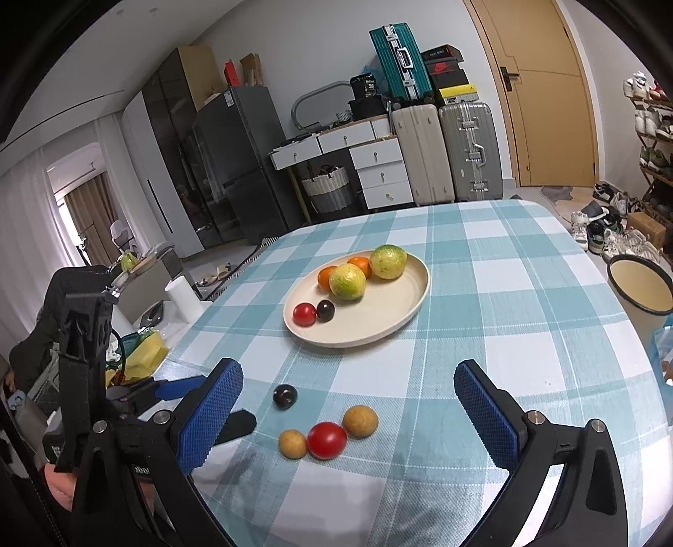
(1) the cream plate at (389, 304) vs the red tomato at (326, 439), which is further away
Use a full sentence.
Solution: In terms of distance to the camera, between the cream plate at (389, 304) and the red tomato at (326, 439) the larger belongs to the cream plate.
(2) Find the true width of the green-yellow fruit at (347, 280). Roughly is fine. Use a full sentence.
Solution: The green-yellow fruit at (347, 280) has a width of 5 centimeters.
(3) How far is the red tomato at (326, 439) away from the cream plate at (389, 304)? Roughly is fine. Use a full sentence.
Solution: The red tomato at (326, 439) and the cream plate at (389, 304) are 19 centimeters apart.
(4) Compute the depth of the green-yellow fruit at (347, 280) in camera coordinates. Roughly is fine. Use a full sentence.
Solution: The camera depth at the green-yellow fruit at (347, 280) is 33 centimeters.
